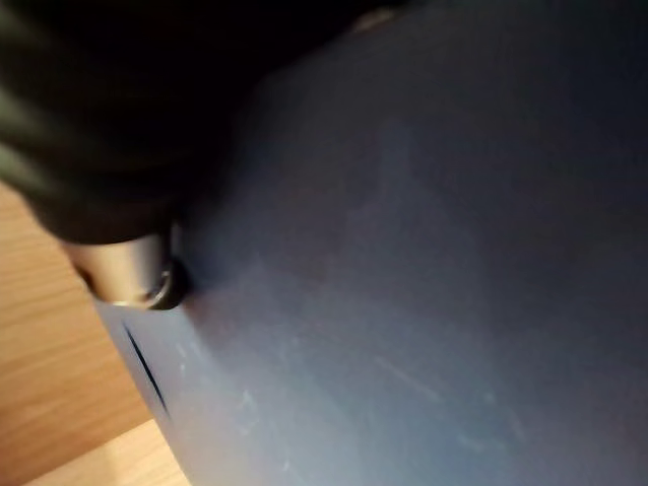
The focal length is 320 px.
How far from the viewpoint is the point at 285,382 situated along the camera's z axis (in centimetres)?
7.7

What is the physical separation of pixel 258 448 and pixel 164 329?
0.188ft

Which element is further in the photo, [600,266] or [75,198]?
[75,198]

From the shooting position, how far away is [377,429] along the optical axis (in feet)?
0.201

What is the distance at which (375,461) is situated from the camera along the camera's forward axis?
65 millimetres

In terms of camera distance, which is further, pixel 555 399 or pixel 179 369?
pixel 179 369

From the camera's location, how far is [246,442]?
107mm

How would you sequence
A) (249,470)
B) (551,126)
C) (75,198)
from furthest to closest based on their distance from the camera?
(249,470) → (75,198) → (551,126)

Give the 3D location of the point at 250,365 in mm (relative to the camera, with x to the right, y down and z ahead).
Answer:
(-21, 34, 87)

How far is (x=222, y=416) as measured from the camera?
0.113 metres

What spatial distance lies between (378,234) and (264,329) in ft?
0.138

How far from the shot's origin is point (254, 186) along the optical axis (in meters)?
0.061

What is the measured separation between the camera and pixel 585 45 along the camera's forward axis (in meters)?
0.028

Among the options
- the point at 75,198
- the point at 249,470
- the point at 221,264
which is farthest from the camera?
the point at 249,470

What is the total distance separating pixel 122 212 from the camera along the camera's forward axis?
0.062 metres

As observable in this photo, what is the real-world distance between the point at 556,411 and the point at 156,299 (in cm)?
9.0

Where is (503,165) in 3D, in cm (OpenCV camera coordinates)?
(1.9, -0.8, 3.5)

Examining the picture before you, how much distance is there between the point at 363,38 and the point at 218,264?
0.191ft

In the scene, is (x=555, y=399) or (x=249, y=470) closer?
(x=555, y=399)

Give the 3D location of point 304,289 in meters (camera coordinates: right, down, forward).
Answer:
(-0.004, 0.009, 0.062)

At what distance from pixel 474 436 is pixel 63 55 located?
0.077 meters

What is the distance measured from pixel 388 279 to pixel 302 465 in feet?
0.227

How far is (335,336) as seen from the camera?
0.196ft
